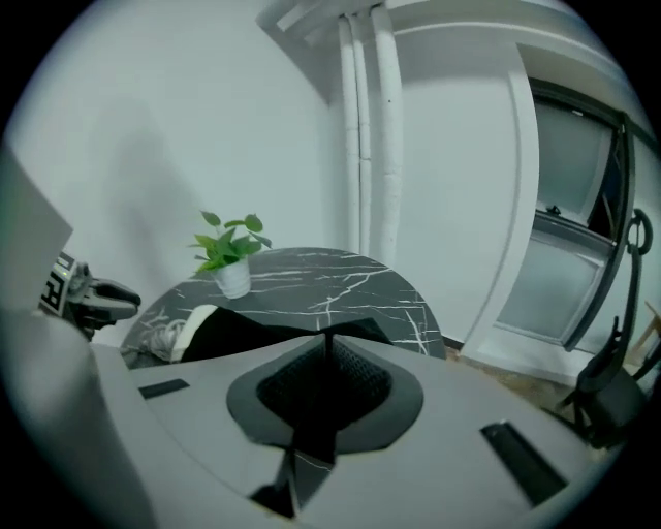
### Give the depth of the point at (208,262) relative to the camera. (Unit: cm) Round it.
31 centimetres

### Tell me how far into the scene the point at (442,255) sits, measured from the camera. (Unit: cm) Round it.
68 centimetres

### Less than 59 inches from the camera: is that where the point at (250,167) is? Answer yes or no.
yes

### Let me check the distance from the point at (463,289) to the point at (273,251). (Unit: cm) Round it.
100 centimetres

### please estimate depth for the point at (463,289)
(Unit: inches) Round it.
27 inches

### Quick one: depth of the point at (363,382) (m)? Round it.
0.08 metres

